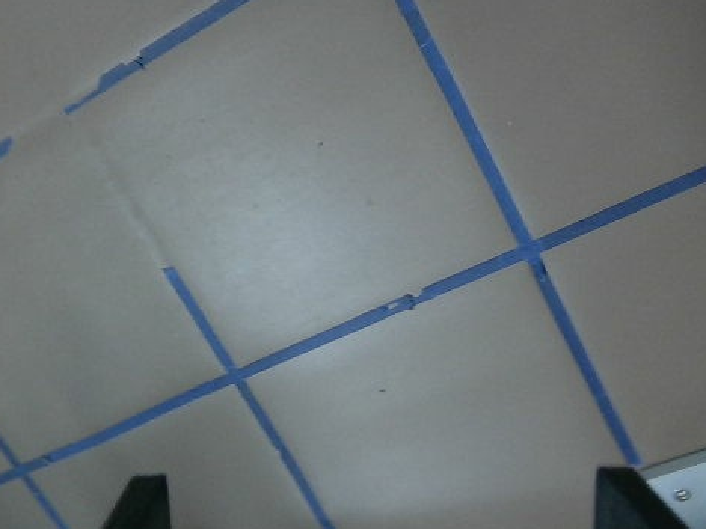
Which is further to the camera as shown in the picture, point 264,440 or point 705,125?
point 264,440

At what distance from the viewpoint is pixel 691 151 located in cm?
44.6

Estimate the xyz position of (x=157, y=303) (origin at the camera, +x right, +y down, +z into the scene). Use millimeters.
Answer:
(-152, 31, 544)

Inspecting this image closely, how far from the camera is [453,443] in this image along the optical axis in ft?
1.802

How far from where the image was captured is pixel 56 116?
0.500 meters

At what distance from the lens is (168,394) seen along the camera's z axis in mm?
573

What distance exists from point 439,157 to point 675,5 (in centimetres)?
16.5

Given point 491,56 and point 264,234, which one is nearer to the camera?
point 491,56

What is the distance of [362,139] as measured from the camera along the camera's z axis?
0.473m

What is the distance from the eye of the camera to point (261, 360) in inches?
21.59

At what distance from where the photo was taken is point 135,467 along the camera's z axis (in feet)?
1.990

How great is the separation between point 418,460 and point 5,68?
42.8 cm

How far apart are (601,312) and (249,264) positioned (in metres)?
0.251

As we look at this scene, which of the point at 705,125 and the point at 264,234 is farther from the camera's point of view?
the point at 264,234

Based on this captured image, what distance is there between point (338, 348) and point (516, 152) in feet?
0.640

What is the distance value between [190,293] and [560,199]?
0.278 meters

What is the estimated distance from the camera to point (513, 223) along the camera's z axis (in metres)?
0.480

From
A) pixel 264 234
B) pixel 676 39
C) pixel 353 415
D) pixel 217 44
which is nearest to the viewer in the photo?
pixel 676 39

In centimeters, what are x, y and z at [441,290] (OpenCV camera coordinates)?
(6.3, 1.8, 50.5)

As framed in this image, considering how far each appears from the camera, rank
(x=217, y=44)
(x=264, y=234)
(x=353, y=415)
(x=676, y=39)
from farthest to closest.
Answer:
(x=353, y=415)
(x=264, y=234)
(x=217, y=44)
(x=676, y=39)

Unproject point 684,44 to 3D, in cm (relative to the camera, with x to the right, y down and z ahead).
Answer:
(19.9, -13.3, 42.4)

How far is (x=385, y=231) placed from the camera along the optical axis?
0.495 metres

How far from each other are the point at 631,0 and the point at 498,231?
16.4cm
